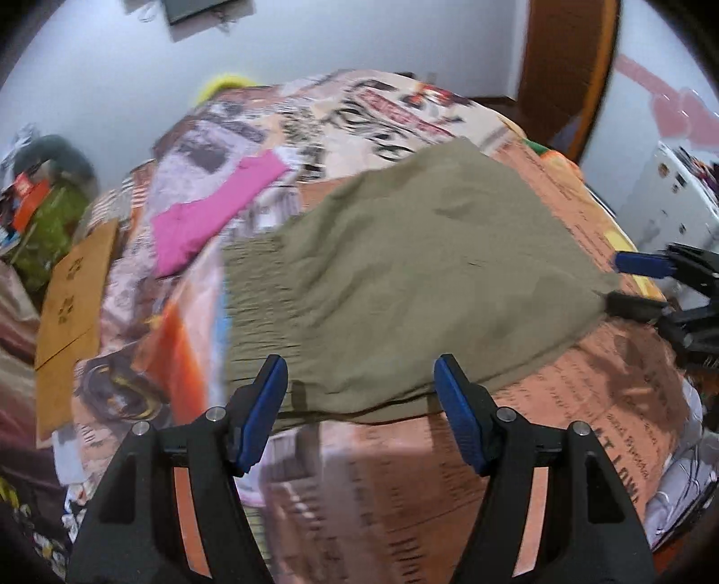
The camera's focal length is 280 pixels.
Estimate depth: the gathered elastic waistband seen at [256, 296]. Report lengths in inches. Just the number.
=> 7.6
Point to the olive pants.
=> [418, 278]
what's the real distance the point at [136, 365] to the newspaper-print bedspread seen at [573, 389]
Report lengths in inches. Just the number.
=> 15.4
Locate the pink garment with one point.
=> [211, 214]
